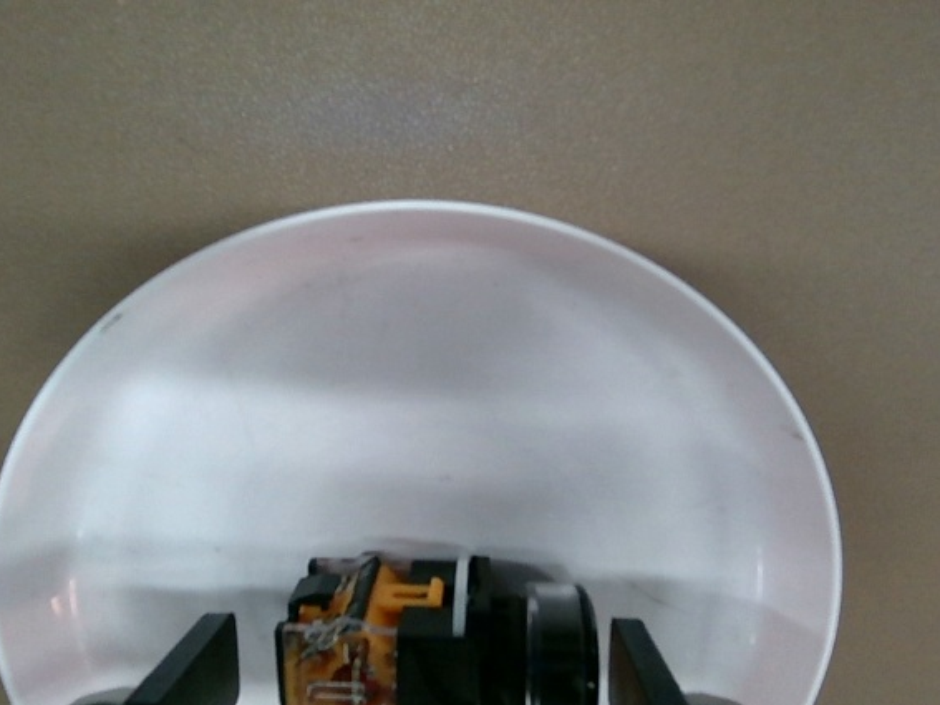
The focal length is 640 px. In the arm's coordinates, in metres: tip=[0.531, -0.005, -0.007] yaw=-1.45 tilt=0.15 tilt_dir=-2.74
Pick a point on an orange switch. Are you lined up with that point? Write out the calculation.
Orange switch: at (436, 656)
Where the gripper would land: (429, 634)
Error right in the image ~ 0.002 m
Error up in the image ~ 0.015 m, after correcting for the viewing angle (in raw pixels, the point is below the landing spot)
Image right, in the arm's axes = (cos(yaw), sin(yaw)) = (cos(-1.45), sin(-1.45)) = (0.121, -0.993)
Image up, in the arm's axes = (-sin(yaw), cos(yaw)) = (0.993, 0.121)
Move = error right * image right + error up * image up = 0.002 * (0.121, -0.993) + 0.015 * (0.993, 0.121) = (0.015, 0.000) m
Target = tip + move = (0.531, -0.005) + (0.015, 0.000) = (0.546, -0.005) m
Distance to move = sqrt(0.015**2 + 0.000**2) = 0.015 m
Lined up (within 0.02 m)? 0.015 < 0.02, so yes
